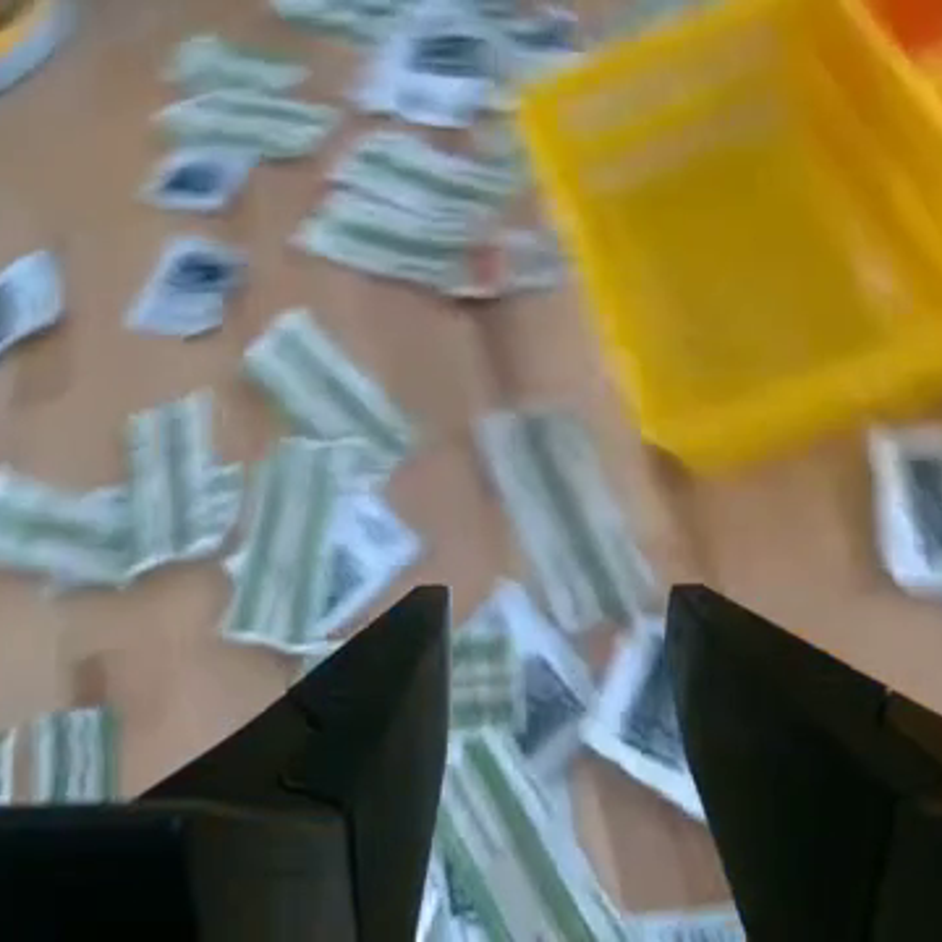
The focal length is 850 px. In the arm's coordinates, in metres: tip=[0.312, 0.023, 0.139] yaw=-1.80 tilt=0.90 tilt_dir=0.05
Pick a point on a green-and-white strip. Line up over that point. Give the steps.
Green-and-white strip: pixel (582, 550)
Spot straight below the gripper: (710, 785)
Error right in the image ~ -0.033 m
Error up in the image ~ 0.074 m
Image right, in the arm's axes = (cos(yaw), sin(yaw)) = (cos(-1.80), sin(-1.80)) = (-0.227, -0.974)
Image up, in the arm's axes = (-sin(yaw), cos(yaw)) = (0.974, -0.227)
Move = error right * image right + error up * image up = -0.033 * (-0.227, -0.974) + 0.074 * (0.974, -0.227) = (0.080, 0.015) m
New position = tip + move = (0.312, 0.023) + (0.080, 0.015) = (0.392, 0.038) m
Distance to move = sqrt(0.080**2 + 0.015**2) = 0.081 m
Already lined up (within 0.02 m)? 0.081 >= 0.02, so no
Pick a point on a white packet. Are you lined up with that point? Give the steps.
White packet: pixel (11, 304)
Spot straight below the gripper: (710, 785)
Error right in the image ~ -0.299 m
Error up in the image ~ 0.228 m
Image right, in the arm's axes = (cos(yaw), sin(yaw)) = (cos(-1.80), sin(-1.80)) = (-0.227, -0.974)
Image up, in the arm's axes = (-sin(yaw), cos(yaw)) = (0.974, -0.227)
Move = error right * image right + error up * image up = -0.299 * (-0.227, -0.974) + 0.228 * (0.974, -0.227) = (0.290, 0.239) m
New position = tip + move = (0.312, 0.023) + (0.290, 0.239) = (0.602, 0.262) m
Distance to move = sqrt(0.290**2 + 0.239**2) = 0.376 m
Lined up (within 0.02 m)? 0.376 >= 0.02, so no
